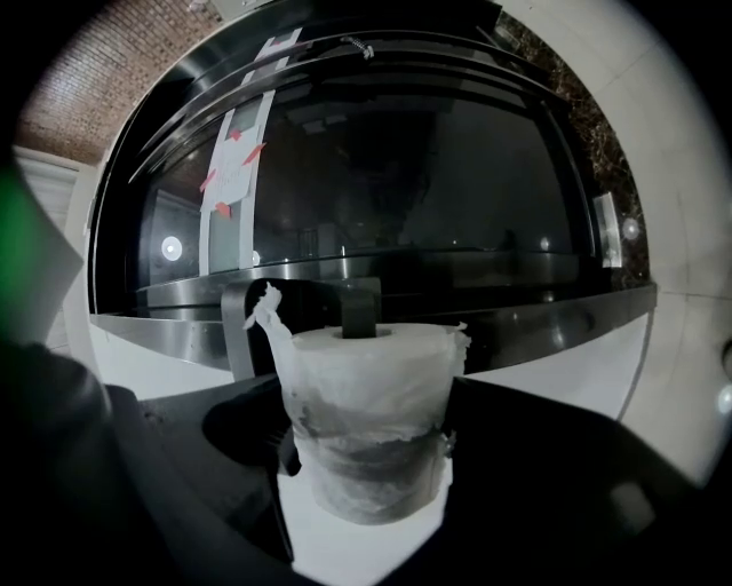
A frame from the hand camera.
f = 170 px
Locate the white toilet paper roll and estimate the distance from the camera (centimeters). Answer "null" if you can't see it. x=370, y=417, 5.2 centimetres
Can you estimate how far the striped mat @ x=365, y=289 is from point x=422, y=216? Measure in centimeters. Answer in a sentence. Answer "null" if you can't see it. null
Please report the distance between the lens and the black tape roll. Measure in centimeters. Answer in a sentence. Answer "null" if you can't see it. null
